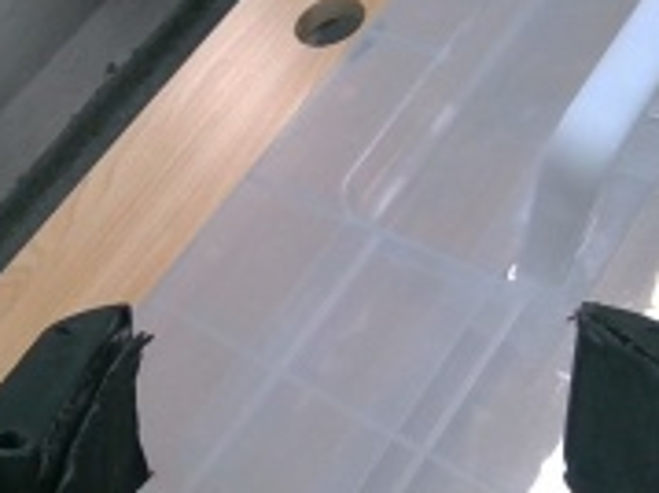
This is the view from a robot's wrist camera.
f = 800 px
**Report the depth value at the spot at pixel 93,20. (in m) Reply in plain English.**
The image puts the spot at pixel 93,20 at a depth of 1.76 meters.

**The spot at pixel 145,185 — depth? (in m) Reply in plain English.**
The distance between the camera and the spot at pixel 145,185 comes out to 0.51 meters.

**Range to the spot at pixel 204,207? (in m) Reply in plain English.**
The distance from the camera to the spot at pixel 204,207 is 0.49 meters.

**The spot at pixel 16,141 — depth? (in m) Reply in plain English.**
Measured from the camera, the spot at pixel 16,141 is 1.59 meters away.

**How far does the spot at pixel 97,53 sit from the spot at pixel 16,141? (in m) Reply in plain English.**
The Euclidean distance from the spot at pixel 16,141 to the spot at pixel 97,53 measures 0.26 meters.

